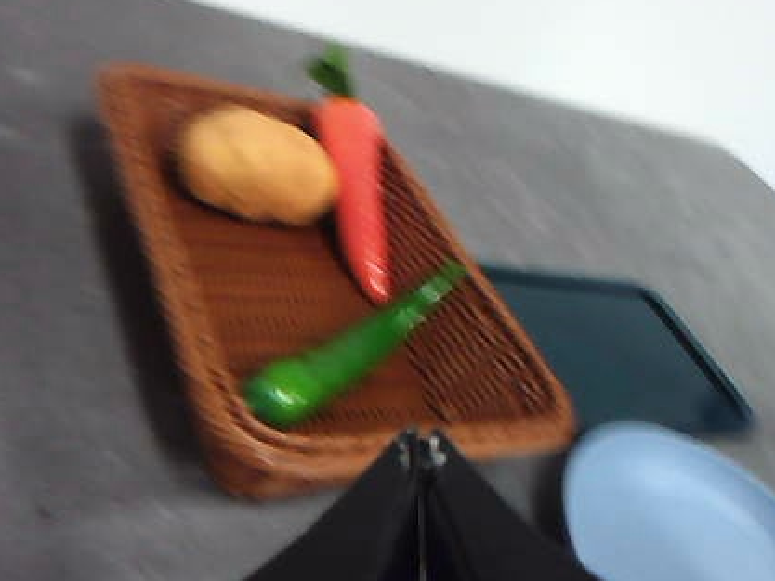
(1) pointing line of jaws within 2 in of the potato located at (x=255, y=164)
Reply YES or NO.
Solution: NO.
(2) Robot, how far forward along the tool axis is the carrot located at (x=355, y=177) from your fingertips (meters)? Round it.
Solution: 0.39 m.
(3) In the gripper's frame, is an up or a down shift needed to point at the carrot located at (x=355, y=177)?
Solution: Down.
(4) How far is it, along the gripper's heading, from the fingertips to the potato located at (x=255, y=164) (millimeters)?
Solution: 353 mm.
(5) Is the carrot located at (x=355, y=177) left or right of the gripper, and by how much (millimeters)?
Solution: Left 40 mm.
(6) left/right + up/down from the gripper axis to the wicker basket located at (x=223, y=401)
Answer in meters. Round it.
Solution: Left 0.07 m, down 0.08 m.
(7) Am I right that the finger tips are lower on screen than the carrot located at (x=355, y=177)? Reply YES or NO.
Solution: YES.
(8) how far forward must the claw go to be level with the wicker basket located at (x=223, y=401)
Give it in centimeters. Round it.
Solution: 17 cm.
